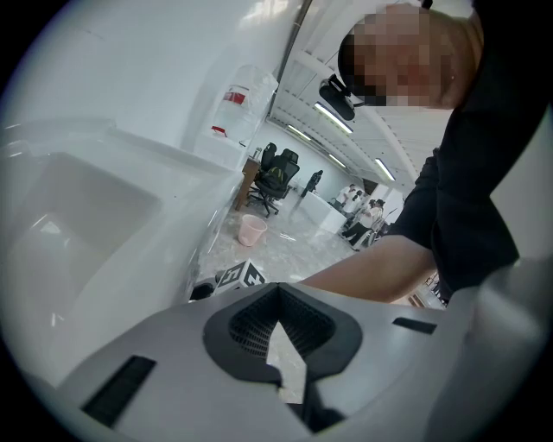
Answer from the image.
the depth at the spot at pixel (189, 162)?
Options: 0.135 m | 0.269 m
0.269 m
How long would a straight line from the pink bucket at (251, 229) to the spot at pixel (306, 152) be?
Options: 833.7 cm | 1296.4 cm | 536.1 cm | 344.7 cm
536.1 cm
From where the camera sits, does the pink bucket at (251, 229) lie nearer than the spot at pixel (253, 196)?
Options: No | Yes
Yes
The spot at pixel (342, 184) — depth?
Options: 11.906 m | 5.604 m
5.604 m
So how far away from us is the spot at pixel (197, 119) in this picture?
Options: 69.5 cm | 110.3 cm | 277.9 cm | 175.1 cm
69.5 cm
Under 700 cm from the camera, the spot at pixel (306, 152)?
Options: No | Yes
Yes
